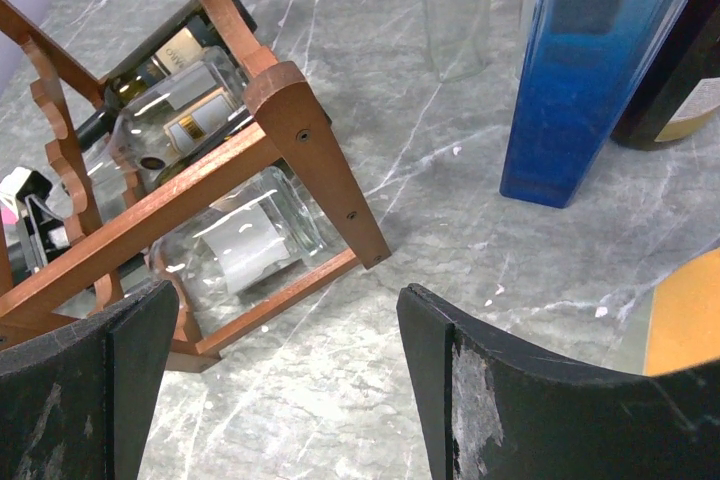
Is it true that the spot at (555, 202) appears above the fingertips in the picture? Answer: yes
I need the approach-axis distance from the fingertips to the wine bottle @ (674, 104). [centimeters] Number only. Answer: 20.0
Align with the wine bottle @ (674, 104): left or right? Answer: right
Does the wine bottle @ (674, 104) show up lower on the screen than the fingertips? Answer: no
